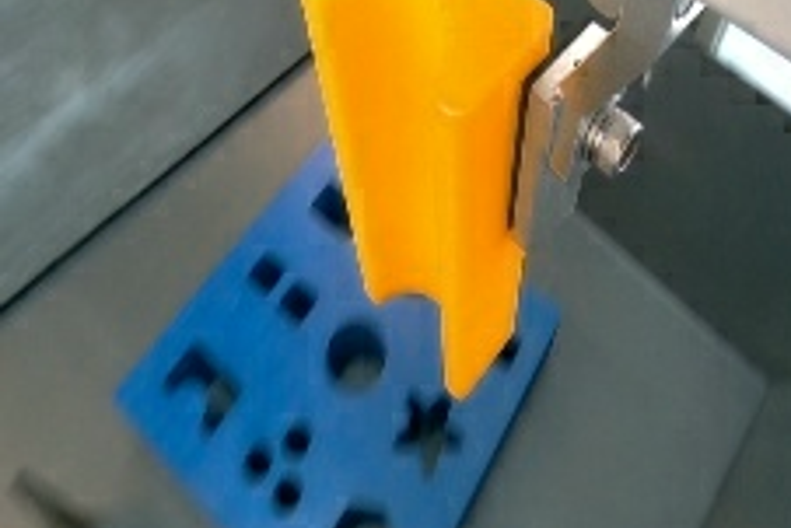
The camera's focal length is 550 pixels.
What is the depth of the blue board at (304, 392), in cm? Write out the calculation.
Actual size ≈ 22.6 cm
Opposite edges: (187, 311), (466, 505)
Apparent size = sqrt((466 - 187)^2 + (505 - 311)^2) = 340 px
Distance = focal length * actual size / apparent size = 550 * 22.6 / 340 = 36.6 cm
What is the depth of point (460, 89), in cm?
10.5
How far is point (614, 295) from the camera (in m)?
0.466
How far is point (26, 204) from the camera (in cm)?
45.5
